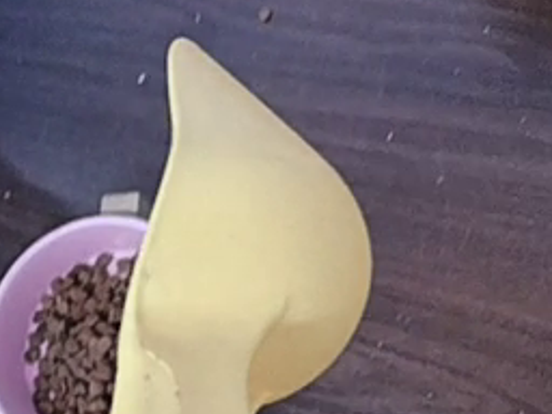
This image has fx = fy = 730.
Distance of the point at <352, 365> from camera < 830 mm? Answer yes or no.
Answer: Yes
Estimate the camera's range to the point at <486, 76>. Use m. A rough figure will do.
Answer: Around 0.41 m.
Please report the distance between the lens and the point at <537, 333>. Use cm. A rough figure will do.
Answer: It's roughly 35 cm from the lens.
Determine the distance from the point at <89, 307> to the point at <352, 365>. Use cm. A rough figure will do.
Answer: Approximately 14 cm.
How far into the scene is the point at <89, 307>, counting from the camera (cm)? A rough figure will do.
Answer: It's roughly 37 cm from the lens.
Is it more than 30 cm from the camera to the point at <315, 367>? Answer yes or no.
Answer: No
